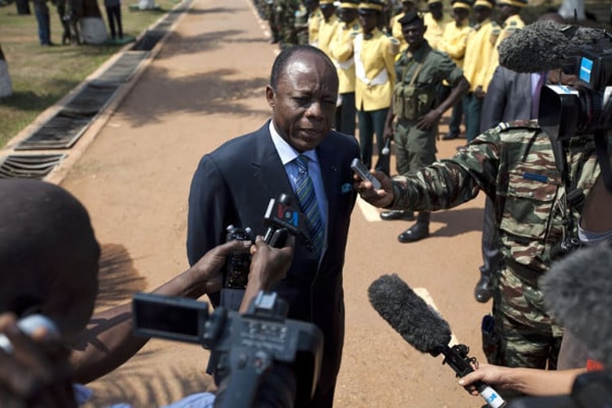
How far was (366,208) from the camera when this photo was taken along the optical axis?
610 centimetres

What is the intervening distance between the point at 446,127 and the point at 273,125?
278 inches

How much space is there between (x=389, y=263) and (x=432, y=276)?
0.42 metres

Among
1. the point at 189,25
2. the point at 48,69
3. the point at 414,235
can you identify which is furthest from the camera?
the point at 189,25

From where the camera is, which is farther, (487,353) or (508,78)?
(508,78)

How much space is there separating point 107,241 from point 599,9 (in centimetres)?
1969

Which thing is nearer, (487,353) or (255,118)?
(487,353)

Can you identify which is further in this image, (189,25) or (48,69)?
(189,25)

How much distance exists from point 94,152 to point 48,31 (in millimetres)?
11035

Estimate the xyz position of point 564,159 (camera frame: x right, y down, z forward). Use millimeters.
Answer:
(1049, -181, 2295)

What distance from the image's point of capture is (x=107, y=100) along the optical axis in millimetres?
10469

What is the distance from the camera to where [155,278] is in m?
4.74

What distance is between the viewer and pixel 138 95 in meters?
10.9

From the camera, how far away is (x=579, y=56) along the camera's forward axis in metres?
1.99

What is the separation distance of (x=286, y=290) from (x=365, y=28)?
468 centimetres

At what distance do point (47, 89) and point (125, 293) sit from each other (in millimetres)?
8345

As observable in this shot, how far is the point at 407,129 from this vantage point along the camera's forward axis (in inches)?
219

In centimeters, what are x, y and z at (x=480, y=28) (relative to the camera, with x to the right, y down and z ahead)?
(228, -229, 738)

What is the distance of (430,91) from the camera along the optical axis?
18.0 feet

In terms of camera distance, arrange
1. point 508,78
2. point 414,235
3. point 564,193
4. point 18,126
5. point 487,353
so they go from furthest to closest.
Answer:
point 18,126 → point 414,235 → point 508,78 → point 487,353 → point 564,193

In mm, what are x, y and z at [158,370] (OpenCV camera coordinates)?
(-945, 1065, 3617)

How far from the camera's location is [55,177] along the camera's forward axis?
6.69 metres

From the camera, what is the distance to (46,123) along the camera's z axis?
8.95 meters
